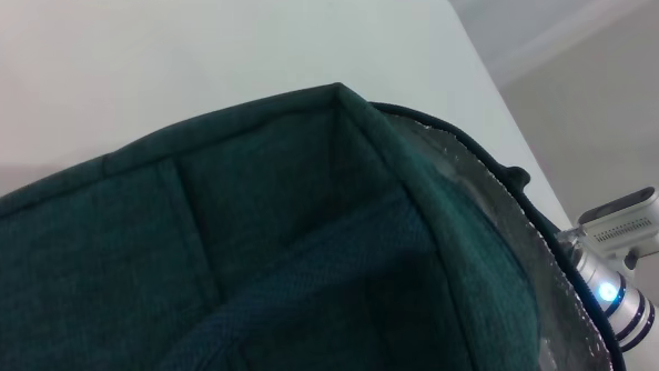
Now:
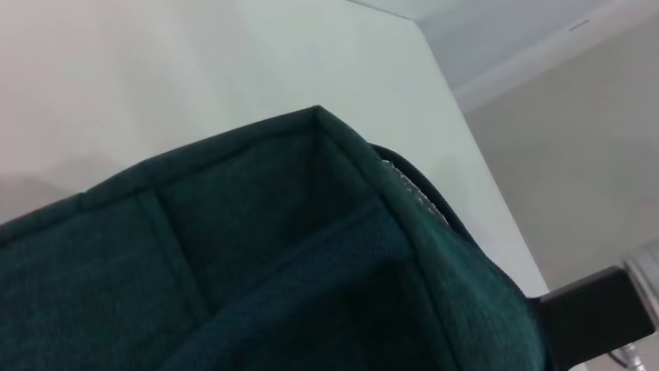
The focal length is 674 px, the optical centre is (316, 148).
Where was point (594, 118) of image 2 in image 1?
[638, 83]
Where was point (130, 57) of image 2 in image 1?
[155, 49]
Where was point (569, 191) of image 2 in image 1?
[615, 159]
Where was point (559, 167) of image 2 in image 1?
[604, 134]
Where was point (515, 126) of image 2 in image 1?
[556, 95]
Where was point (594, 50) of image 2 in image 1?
[635, 13]
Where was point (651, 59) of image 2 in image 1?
out of view
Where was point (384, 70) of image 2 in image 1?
[411, 47]
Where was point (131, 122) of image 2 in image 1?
[159, 112]
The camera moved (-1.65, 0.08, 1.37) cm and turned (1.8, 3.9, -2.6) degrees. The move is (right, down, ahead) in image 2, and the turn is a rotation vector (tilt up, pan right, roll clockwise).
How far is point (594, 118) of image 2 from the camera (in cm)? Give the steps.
Match in image 1: (638, 83)
Lens distortion: small
With the camera's turn undone = (638, 83) rotated by (-1.8, -3.9, 2.6) degrees = (585, 119)
Disparity in x = 585 - 594 = -9 px, too small to triangulate
Depth ≈ 151.0 cm
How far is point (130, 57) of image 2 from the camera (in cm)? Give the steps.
Match in image 1: (155, 49)
Lens distortion: small
With the camera's turn undone = (155, 49) rotated by (-1.8, -3.9, 2.6) degrees = (111, 61)
Disparity in x = 111 - 130 = -19 px
Pixels from centre = 111 - 316 = -205 px
Depth = (focal length × move right - pixels from centre × move ahead) / disparity = (674 × (-1.65) - (-205) × 1.37) / (-19) = (-1112.1 - (-280.85)) / (-19) = -831.25 / (-19) = 43.8 cm
